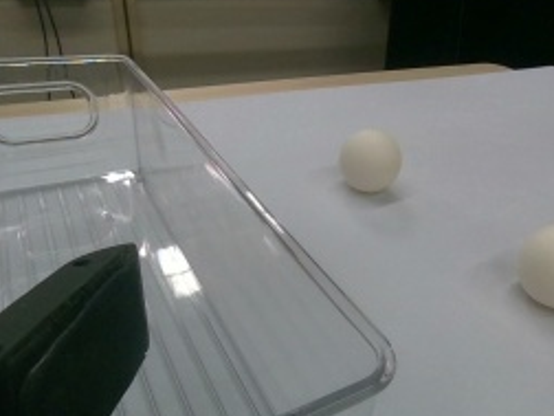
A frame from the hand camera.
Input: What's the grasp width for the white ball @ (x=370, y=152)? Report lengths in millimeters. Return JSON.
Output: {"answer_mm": 38}
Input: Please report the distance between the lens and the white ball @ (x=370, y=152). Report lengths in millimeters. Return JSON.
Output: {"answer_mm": 288}
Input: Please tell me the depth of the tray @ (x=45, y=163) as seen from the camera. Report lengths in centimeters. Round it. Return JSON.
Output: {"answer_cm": 28}
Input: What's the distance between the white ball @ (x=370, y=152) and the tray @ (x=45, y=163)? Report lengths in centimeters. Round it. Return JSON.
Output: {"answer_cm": 19}
